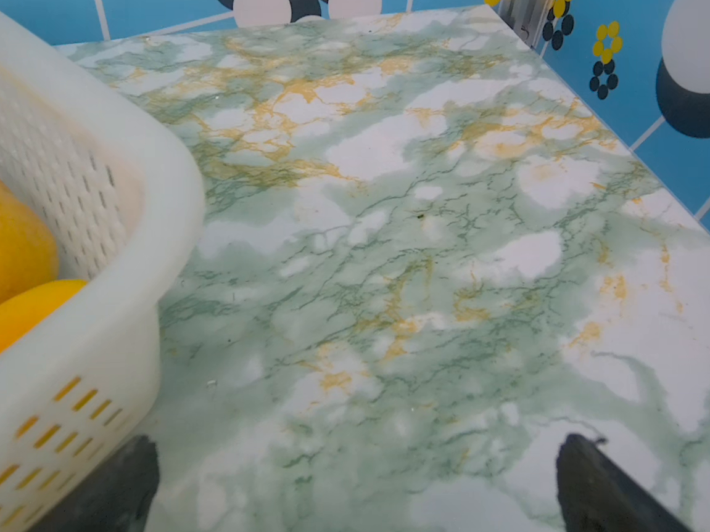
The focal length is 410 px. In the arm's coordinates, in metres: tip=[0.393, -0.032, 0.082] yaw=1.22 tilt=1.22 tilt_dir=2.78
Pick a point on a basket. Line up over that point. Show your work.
Basket: at (98, 193)
Going straight down, the gripper lands at: (343, 517)
Offset right in the image ~ -0.083 m
Offset up in the image ~ 0.072 m
Image right, in the arm's axes = (cos(yaw), sin(yaw)) = (cos(1.22), sin(1.22)) = (0.344, 0.939)
Image up, in the arm's axes = (-sin(yaw), cos(yaw)) = (-0.939, 0.344)
Move = offset right * image right + offset up * image up = -0.083 * (0.344, 0.939) + 0.072 * (-0.939, 0.344) = (-0.096, -0.053) m
Target = tip + move = (0.393, -0.032) + (-0.096, -0.053) = (0.297, -0.085) m
Length of the move = sqrt((-0.096)**2 + (-0.053)**2) = 0.110 m
Lined up already (within 0.02 m)? 0.110 >= 0.02, so no
